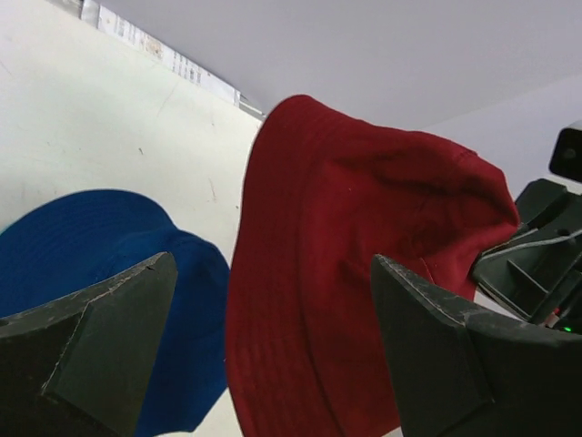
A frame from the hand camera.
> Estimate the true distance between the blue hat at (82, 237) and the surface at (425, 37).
About 651 mm.
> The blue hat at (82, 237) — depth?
It's 299 mm away.
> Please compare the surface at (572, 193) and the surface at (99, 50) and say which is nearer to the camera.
I'd say the surface at (572, 193).
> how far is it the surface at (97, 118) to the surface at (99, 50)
Roughly 112 mm in a straight line.
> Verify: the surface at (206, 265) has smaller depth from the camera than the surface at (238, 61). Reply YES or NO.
YES.
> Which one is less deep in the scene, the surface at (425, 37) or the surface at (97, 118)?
That's the surface at (97, 118).
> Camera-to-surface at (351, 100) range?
825 mm or so.
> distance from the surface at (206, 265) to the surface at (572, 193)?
Estimated: 285 mm.
